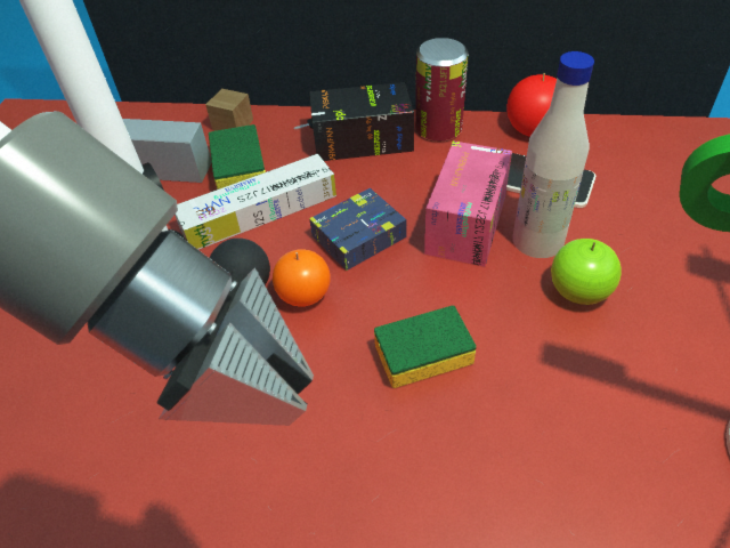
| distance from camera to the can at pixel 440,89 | 81.7 cm |
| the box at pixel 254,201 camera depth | 76.0 cm |
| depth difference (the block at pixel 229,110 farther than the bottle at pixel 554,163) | 25.3 cm |
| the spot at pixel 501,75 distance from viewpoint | 124.2 cm |
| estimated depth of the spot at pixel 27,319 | 23.8 cm |
